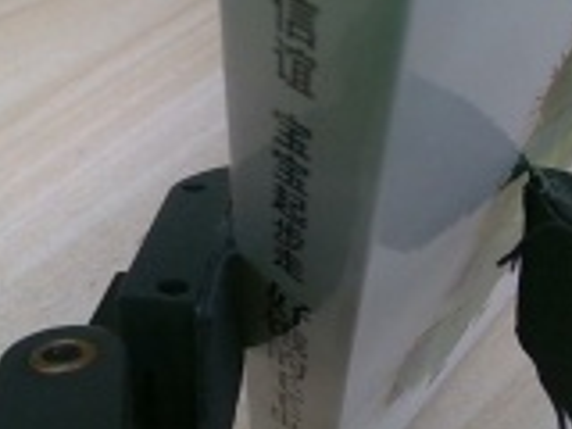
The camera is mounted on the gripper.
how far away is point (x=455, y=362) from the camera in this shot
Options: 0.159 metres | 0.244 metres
0.159 metres
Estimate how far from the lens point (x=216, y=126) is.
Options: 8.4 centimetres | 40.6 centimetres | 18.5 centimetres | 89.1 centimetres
18.5 centimetres
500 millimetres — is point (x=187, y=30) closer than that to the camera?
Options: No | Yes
Yes
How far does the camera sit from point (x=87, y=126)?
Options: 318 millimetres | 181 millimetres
181 millimetres
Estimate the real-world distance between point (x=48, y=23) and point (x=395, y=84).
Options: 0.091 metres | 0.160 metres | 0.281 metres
0.160 metres
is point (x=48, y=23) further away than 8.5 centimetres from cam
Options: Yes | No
Yes
